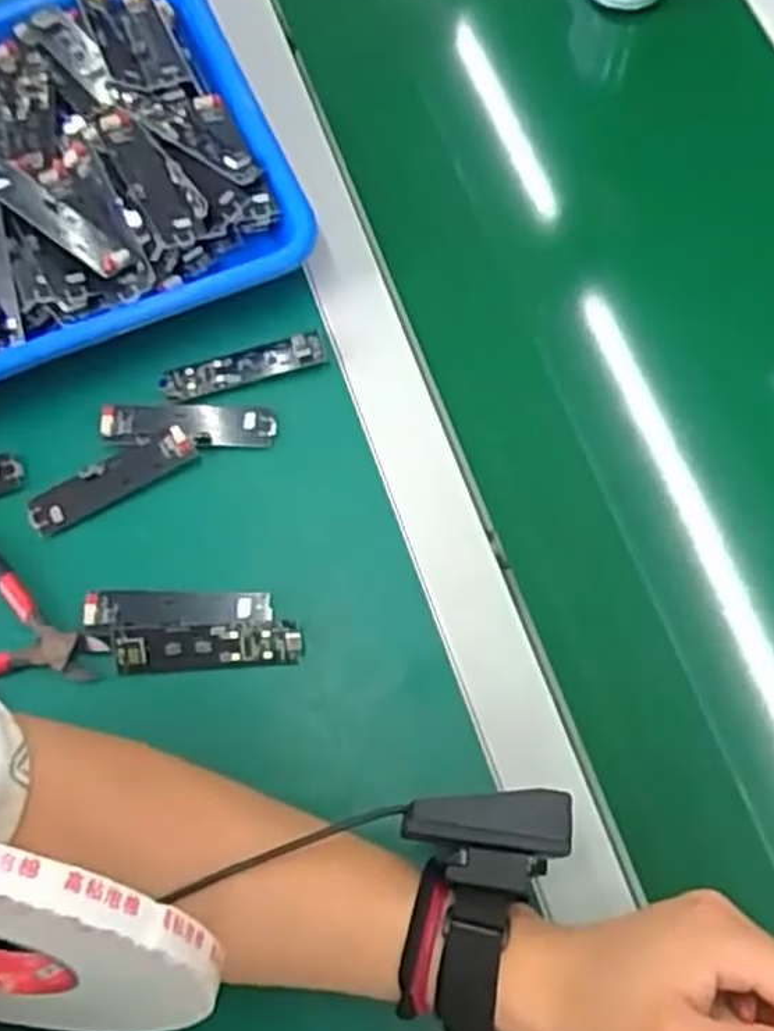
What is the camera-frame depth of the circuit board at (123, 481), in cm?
49.5
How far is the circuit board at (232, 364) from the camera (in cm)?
51.9
